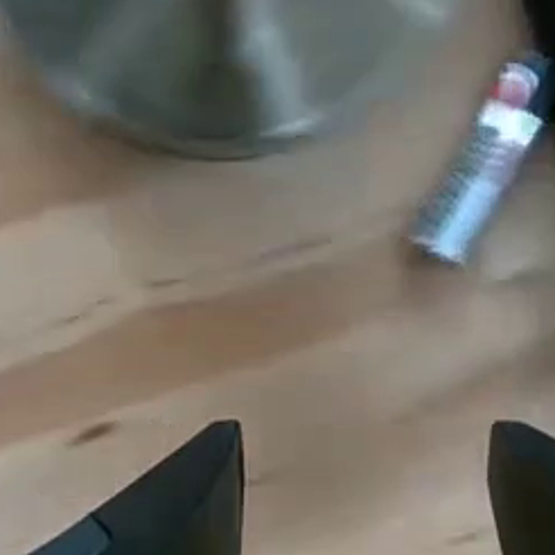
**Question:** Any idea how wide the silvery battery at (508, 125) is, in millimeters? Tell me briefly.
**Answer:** The silvery battery at (508, 125) has a width of 13 mm.

